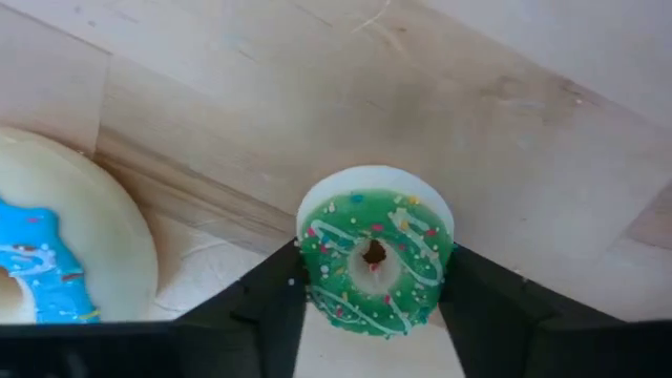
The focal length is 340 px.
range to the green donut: 0.09 m.
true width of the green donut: 0.04 m.
